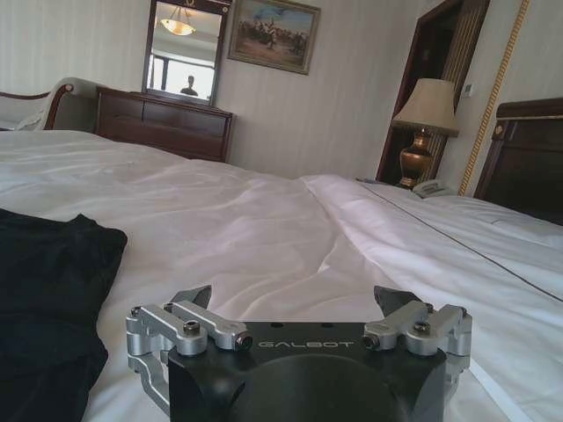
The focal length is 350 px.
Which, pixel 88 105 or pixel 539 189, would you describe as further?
pixel 88 105

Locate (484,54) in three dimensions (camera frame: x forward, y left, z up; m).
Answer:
(2.159, -1.313, 1.013)

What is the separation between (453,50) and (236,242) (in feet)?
8.66

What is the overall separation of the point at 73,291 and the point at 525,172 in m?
1.91

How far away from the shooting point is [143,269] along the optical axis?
1.543 ft

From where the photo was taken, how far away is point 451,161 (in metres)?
2.31

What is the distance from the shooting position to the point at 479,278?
515 mm

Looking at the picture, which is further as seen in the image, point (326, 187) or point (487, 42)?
point (487, 42)

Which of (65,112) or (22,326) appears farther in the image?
(65,112)

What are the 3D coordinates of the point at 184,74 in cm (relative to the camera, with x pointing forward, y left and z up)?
(331.4, 89.8, 134.8)

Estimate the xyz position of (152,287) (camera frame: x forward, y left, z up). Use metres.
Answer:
(0.428, 0.155, -0.092)

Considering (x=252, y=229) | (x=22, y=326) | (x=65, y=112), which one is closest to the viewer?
(x=22, y=326)

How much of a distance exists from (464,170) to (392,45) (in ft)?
6.07

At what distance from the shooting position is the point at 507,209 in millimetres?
1535

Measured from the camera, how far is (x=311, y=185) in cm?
145.3

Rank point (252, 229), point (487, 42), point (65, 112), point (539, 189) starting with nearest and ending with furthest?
point (252, 229) → point (539, 189) → point (487, 42) → point (65, 112)

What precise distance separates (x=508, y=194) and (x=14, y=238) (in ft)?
6.45

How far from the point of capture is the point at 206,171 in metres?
1.21

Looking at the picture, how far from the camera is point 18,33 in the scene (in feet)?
10.44

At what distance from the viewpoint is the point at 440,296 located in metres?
0.48

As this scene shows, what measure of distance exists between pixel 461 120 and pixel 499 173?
65.2cm

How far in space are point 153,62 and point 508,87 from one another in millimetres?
2916

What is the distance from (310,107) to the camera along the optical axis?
3482mm
